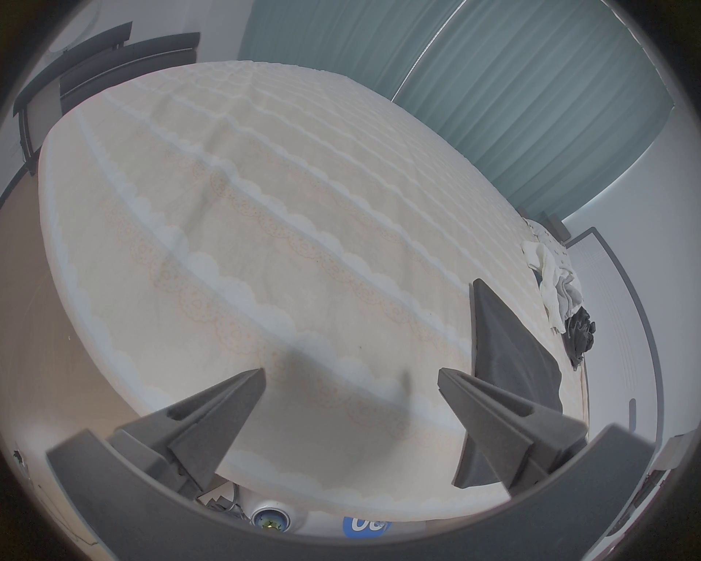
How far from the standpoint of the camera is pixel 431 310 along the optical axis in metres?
0.167

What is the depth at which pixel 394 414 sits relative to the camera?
10.7cm

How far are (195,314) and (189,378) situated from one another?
0.033 metres

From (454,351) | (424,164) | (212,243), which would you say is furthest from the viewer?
(424,164)

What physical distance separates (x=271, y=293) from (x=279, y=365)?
4.3 centimetres

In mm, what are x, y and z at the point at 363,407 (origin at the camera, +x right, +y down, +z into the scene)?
(8, 76, 101)

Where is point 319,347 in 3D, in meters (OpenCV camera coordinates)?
(-0.018, 0.040, 0.108)

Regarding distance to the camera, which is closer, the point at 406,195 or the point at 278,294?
the point at 278,294

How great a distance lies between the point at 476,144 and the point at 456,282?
4.987 ft

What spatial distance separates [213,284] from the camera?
0.095 meters

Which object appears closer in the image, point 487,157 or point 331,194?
point 331,194

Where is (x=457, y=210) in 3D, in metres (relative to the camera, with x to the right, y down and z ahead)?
(0.208, -0.137, 0.324)

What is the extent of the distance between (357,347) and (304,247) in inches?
3.16

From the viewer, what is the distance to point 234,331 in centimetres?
9.0

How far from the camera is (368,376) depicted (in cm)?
11.2

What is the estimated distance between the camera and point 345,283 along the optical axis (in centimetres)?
13.9

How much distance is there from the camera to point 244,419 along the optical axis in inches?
2.58

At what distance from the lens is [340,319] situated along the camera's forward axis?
0.123 meters

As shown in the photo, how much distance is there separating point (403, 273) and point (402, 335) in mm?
60

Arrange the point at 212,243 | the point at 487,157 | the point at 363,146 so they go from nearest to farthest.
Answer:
the point at 212,243 < the point at 363,146 < the point at 487,157

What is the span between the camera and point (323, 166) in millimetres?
197

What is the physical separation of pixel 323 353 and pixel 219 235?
0.335ft

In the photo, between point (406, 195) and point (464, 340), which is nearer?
point (464, 340)
